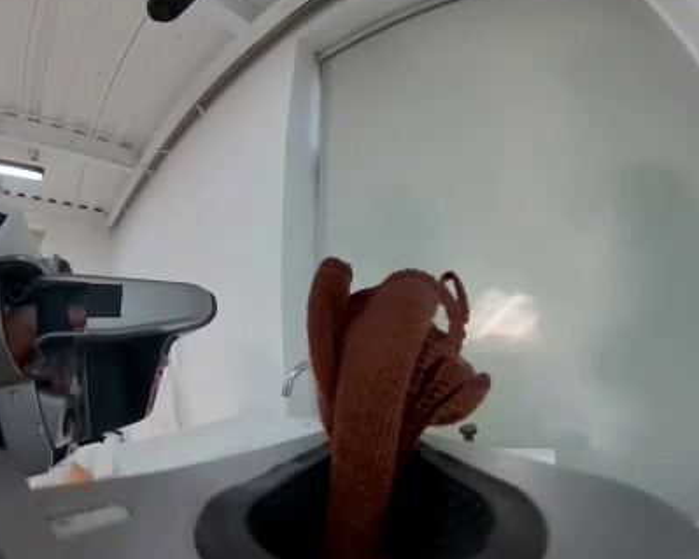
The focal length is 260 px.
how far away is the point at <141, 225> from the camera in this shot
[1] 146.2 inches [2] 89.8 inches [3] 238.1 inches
2
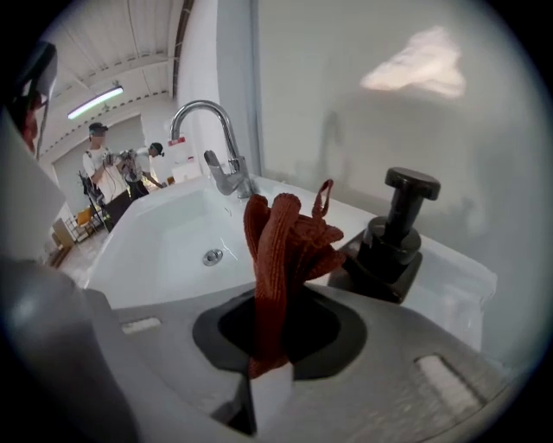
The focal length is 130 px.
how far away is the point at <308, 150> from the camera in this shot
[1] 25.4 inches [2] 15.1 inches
2
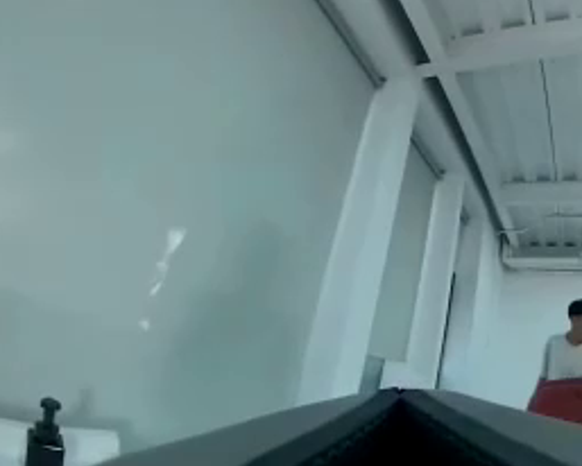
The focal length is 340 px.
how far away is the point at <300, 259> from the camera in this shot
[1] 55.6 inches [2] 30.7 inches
1
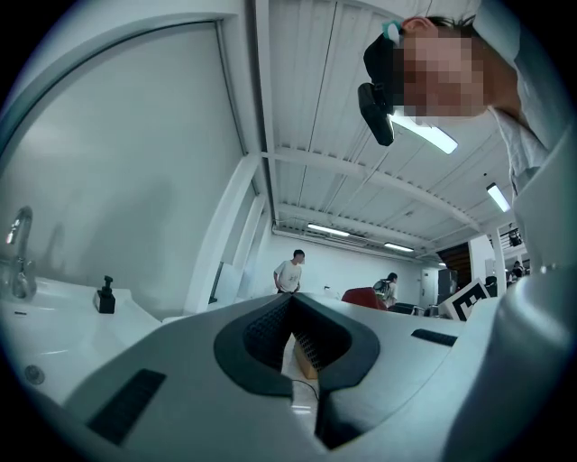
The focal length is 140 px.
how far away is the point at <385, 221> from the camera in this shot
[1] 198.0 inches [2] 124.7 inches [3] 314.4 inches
2
